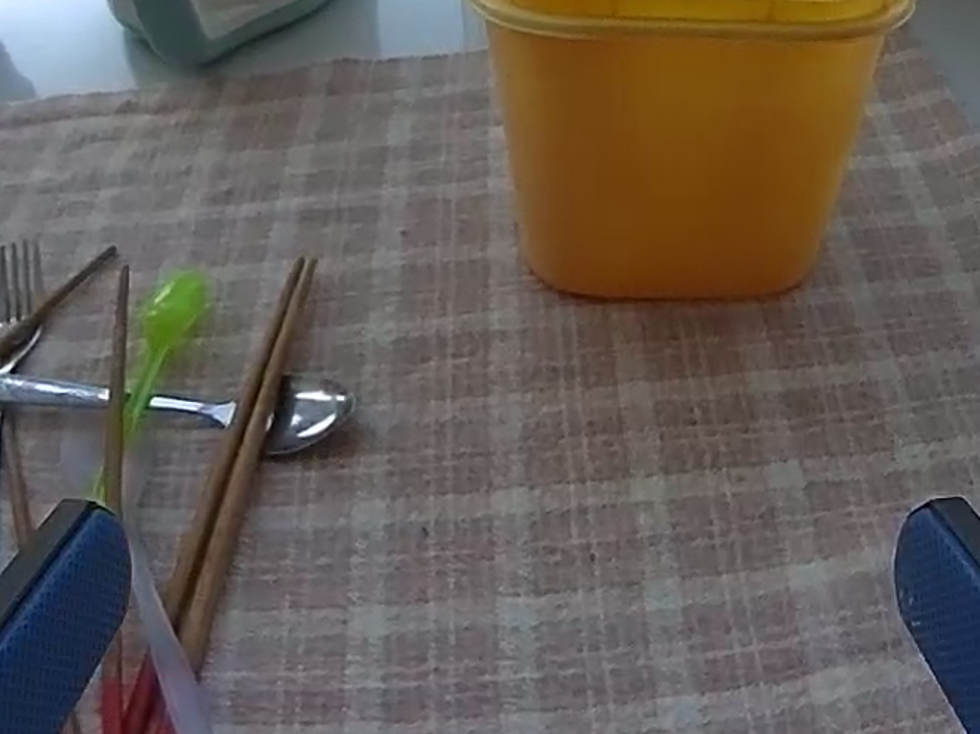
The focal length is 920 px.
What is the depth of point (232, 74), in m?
0.483
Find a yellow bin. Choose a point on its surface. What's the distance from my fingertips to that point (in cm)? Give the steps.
Where the fingertips would meet: pixel (523, 492), depth: about 12.9 cm
Yellow bin: pixel (682, 116), depth: about 27.9 cm
Forward = object depth - fingertip depth = 27.9 - 12.9 = 15.0 cm
Right of the fingertips: about 5.1 cm
Down from the fingertips: about -7.5 cm
Total distance = sqrt(forward^2 + right^2 + down^2) = sqrt(15.0^2 + 5.1^2 + (-7.5)^2) = 17.5 cm
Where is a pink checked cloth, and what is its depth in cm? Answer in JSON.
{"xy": [608, 665], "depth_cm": 25.5}
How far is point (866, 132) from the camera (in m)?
0.422
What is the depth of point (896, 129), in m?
0.421
